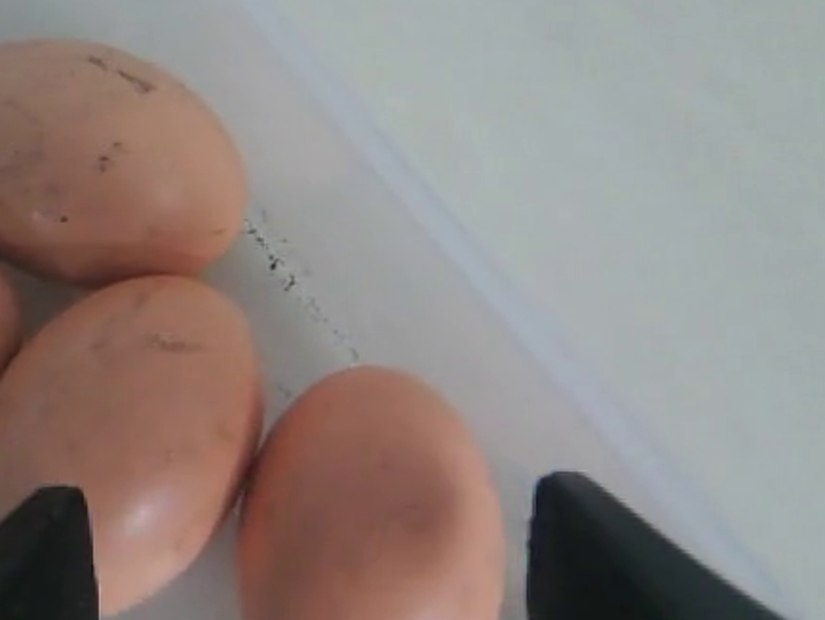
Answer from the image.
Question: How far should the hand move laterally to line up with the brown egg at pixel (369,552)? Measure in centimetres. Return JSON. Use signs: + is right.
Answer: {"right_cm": 0.9}

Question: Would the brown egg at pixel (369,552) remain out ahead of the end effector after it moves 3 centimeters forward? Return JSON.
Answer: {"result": false}

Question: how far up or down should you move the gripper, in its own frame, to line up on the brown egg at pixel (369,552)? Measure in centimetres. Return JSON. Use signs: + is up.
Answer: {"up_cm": -1.0}

